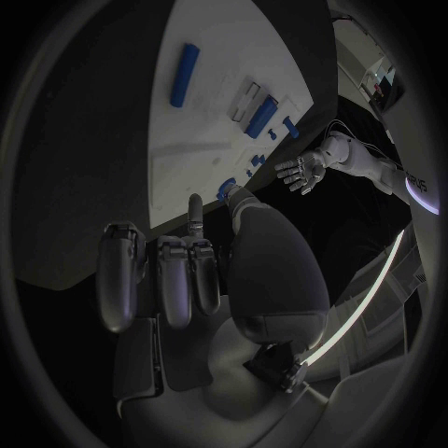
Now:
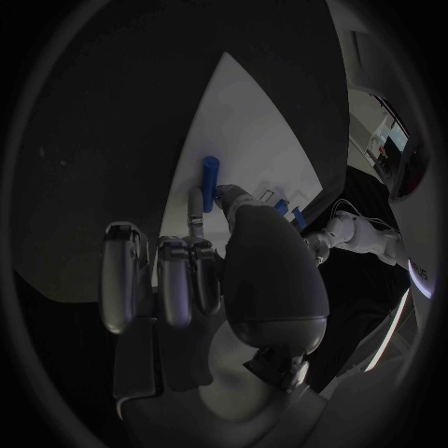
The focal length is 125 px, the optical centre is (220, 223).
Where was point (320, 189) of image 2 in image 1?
[311, 102]
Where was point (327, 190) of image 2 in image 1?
[319, 109]
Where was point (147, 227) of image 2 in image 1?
[133, 141]
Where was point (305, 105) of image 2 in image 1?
[282, 1]
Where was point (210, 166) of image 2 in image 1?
[190, 51]
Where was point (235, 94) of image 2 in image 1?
out of view
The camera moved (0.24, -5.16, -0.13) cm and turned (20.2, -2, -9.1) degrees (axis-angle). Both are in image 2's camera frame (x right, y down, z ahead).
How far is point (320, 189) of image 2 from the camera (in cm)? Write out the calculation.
Match in image 1: (311, 102)
Lens distortion: too large to triangulate
Depth by eye ≈ 29.6 cm
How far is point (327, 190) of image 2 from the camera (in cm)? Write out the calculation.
Match in image 1: (319, 109)
Lens distortion: too large to triangulate
Depth by eye ≈ 34.2 cm
